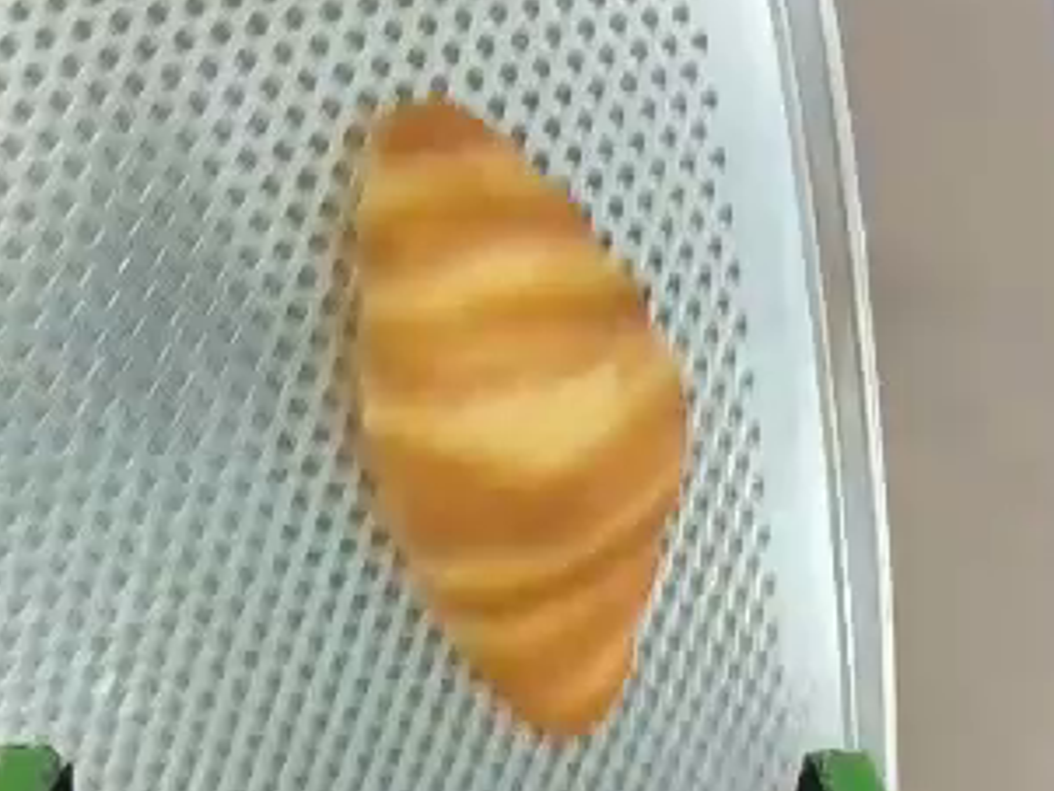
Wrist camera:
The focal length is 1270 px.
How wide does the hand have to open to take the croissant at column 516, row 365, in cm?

6.7 centimeters wide.

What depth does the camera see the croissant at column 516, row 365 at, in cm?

24.4 centimeters or so.

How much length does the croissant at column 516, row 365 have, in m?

0.126 meters, roughly.

